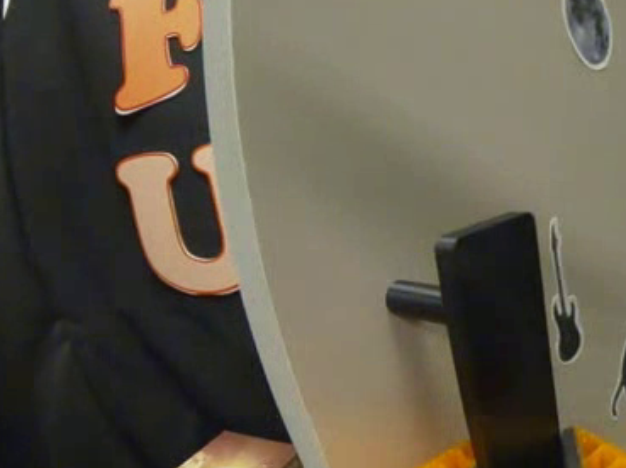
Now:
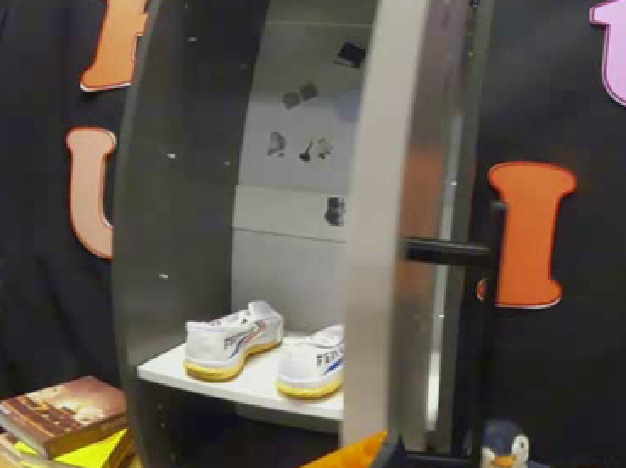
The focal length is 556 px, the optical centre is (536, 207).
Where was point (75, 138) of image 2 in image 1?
[126, 170]
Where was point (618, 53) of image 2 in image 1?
out of view
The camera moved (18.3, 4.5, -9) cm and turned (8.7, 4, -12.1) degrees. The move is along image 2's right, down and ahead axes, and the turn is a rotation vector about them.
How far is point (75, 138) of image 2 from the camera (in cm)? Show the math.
Same point in image 1: (126, 170)
Lens distortion: too large to triangulate
Depth by eye ≈ 81.8 cm
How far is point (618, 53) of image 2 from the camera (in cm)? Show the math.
Same point in image 1: out of view, so can't triangulate
Depth by eye ≈ 98.0 cm
